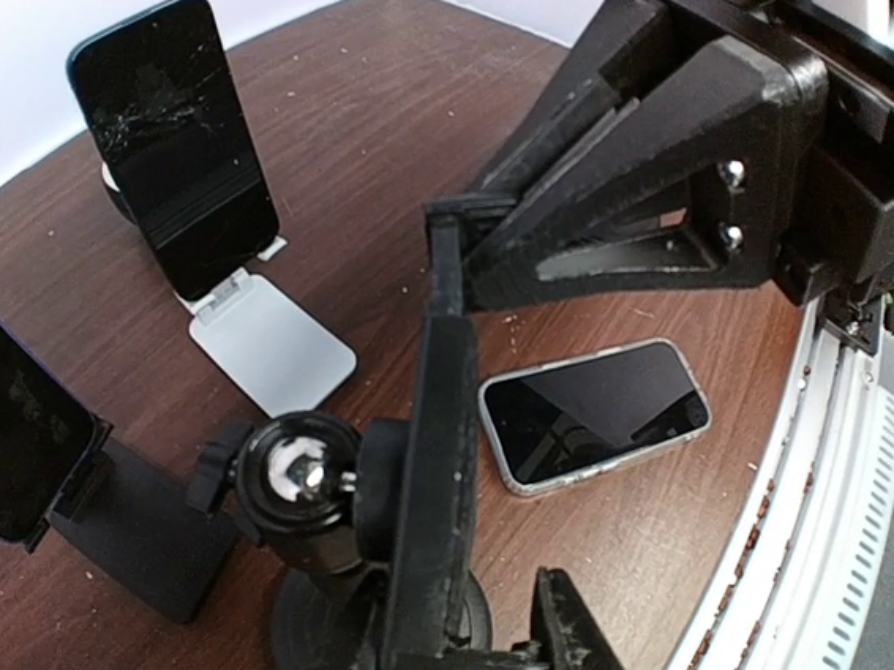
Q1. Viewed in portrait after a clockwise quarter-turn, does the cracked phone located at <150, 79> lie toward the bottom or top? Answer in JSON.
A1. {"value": "top"}

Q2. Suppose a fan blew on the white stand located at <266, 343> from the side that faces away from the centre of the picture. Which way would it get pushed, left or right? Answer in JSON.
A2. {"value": "right"}

